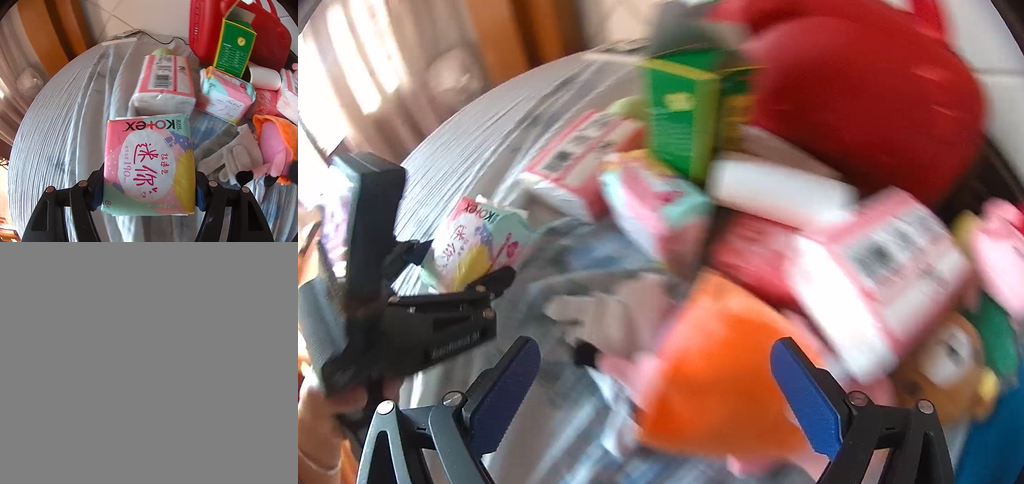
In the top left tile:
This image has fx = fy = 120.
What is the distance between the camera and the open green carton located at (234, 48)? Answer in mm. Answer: 114
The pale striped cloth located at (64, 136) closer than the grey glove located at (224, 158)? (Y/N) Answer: N
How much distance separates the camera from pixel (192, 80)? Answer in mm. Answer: 171
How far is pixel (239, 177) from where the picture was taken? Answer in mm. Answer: 110
